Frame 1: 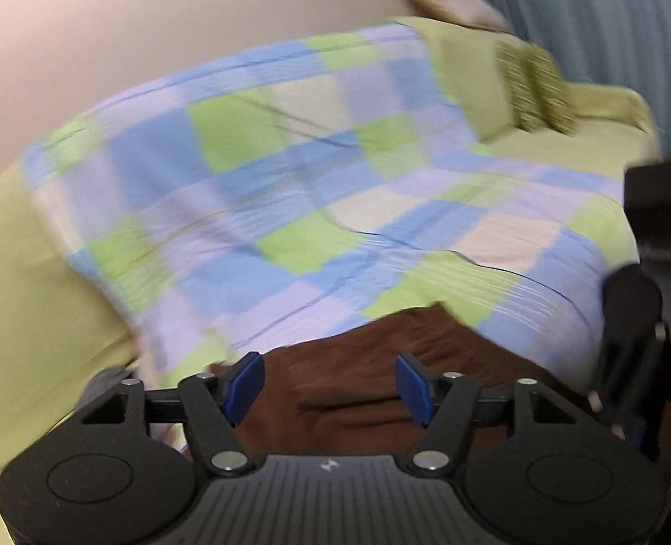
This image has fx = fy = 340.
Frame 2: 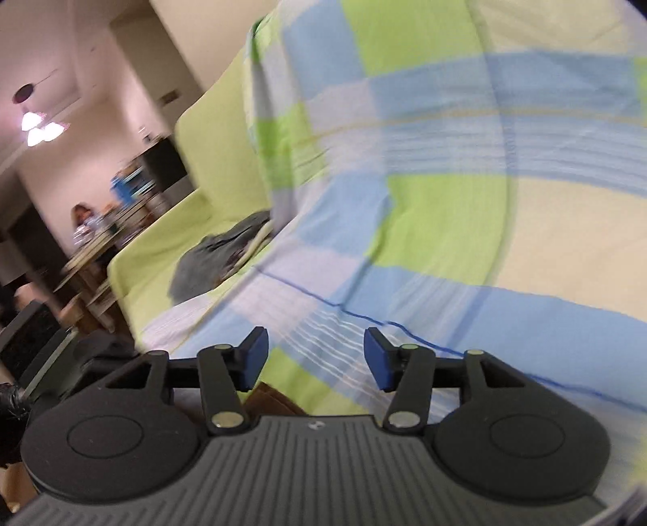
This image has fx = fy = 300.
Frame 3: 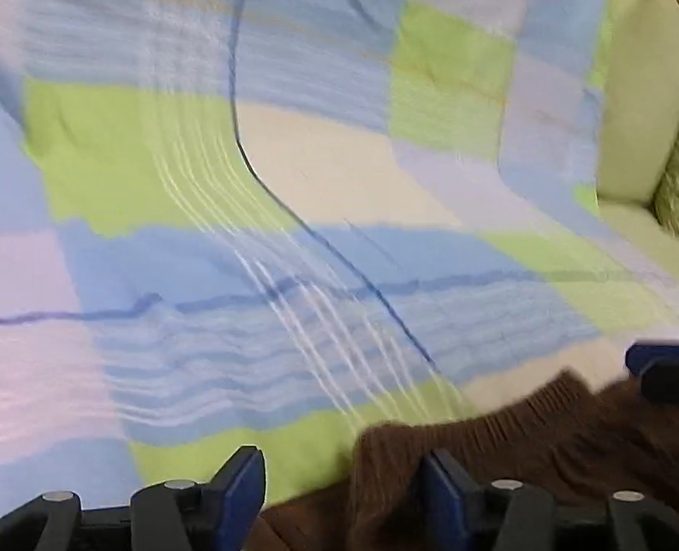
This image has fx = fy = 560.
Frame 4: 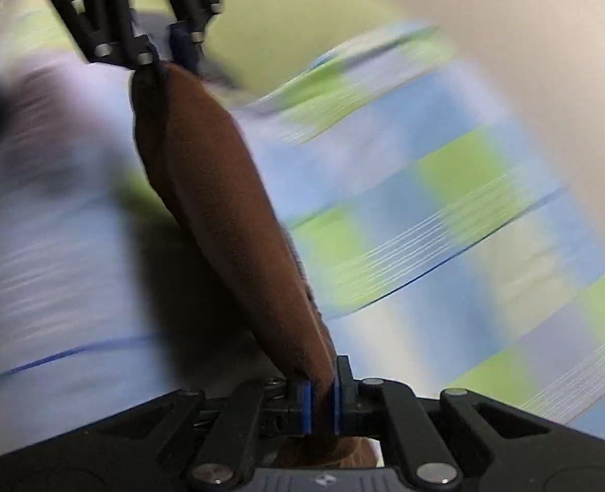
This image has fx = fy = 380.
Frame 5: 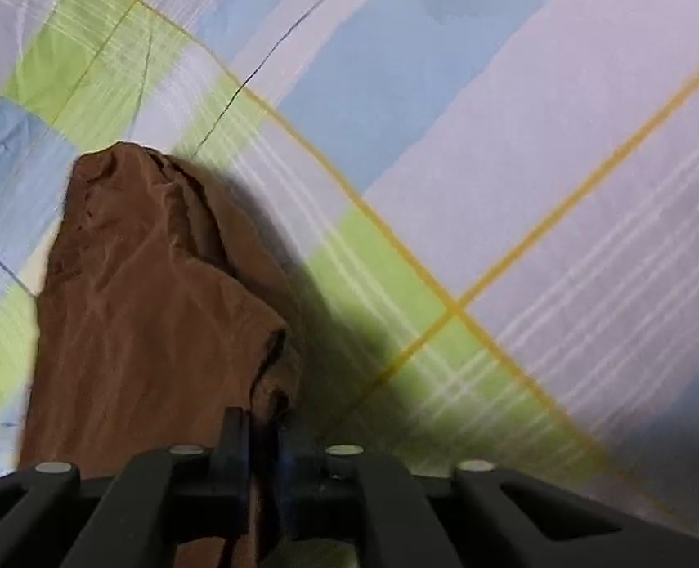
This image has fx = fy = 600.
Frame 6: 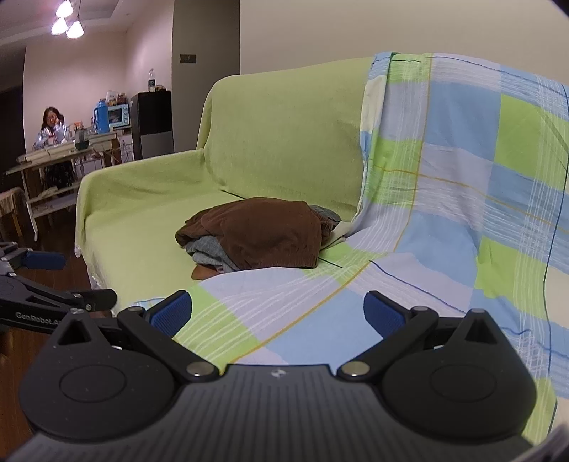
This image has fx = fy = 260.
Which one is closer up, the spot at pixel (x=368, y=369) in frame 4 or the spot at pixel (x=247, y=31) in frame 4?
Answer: The spot at pixel (x=368, y=369) in frame 4.
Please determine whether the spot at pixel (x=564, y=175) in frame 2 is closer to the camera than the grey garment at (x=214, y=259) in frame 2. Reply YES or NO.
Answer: YES.
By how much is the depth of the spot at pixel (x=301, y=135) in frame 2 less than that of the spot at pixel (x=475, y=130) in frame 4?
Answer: 3.5 inches.
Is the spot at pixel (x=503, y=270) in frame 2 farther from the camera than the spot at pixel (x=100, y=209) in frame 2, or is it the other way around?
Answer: The spot at pixel (x=100, y=209) in frame 2.
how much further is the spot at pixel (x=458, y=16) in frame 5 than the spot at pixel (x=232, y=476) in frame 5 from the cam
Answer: About 5.1 inches.
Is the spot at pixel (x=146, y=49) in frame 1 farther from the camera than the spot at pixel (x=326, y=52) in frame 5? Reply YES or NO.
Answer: YES.
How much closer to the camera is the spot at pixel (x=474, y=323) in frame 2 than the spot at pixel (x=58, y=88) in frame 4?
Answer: 2.1 inches.
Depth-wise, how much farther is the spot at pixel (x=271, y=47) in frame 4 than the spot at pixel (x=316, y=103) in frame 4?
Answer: About 5.2 inches.
